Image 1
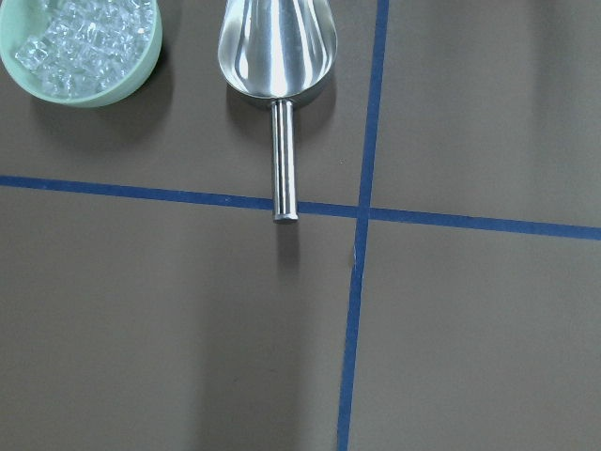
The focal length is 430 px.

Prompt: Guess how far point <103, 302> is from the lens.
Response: Looks like 378 millimetres.

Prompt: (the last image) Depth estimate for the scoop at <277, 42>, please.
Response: I'd say 364 millimetres.

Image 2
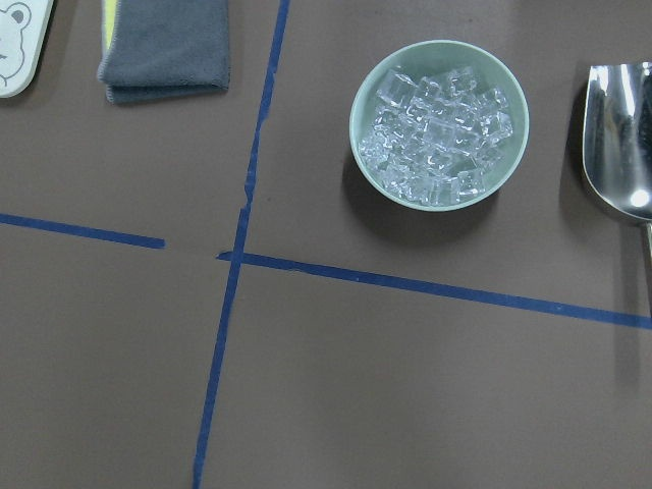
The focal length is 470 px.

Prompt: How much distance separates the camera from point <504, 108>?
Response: That's 374 millimetres.

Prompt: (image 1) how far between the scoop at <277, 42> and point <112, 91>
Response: Somewhere around 139 millimetres.

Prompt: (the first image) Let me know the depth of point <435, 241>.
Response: The camera is 359 millimetres from point <435, 241>.

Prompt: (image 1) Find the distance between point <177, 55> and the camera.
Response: Maybe 395 millimetres.

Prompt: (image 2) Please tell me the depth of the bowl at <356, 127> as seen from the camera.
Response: Approximately 378 millimetres.

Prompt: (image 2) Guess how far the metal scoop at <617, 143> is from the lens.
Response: Roughly 374 millimetres from the viewpoint.

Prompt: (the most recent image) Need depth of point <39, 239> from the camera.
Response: The camera is 463 millimetres from point <39, 239>.

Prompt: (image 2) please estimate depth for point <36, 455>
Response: The depth is 444 millimetres.

